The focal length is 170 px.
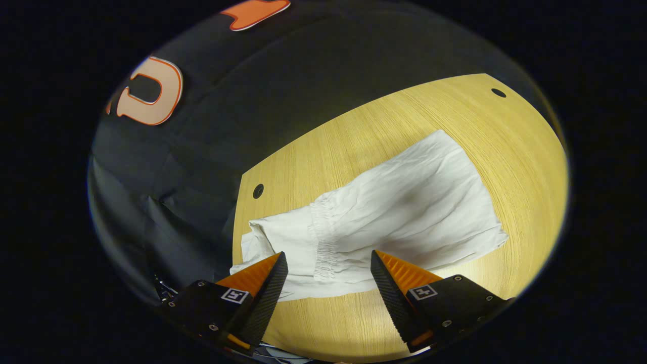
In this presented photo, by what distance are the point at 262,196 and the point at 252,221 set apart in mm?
112

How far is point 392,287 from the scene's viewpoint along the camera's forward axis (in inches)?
3.12

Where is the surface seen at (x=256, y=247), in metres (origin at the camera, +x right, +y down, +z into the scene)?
(-0.169, 0.175, 0.350)

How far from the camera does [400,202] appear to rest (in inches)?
8.87

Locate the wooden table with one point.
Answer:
[515, 151]

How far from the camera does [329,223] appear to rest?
268 millimetres

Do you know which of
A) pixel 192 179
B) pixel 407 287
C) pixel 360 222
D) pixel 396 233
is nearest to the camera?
pixel 407 287

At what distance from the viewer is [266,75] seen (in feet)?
0.865

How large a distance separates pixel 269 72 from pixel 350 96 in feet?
0.744

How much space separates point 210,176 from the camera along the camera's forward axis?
1.727 ft

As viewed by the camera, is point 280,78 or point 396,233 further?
point 280,78

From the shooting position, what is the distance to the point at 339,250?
0.234m

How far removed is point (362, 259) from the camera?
206mm

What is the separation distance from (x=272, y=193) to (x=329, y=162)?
0.664 ft

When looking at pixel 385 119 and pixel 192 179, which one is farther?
pixel 192 179

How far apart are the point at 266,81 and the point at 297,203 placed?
0.343 metres

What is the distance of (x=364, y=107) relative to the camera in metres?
0.421

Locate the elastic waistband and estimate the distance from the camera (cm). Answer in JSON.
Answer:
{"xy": [323, 237], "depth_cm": 26.0}

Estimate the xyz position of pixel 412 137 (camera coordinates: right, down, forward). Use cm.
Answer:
(18.7, -11.6, 29.3)
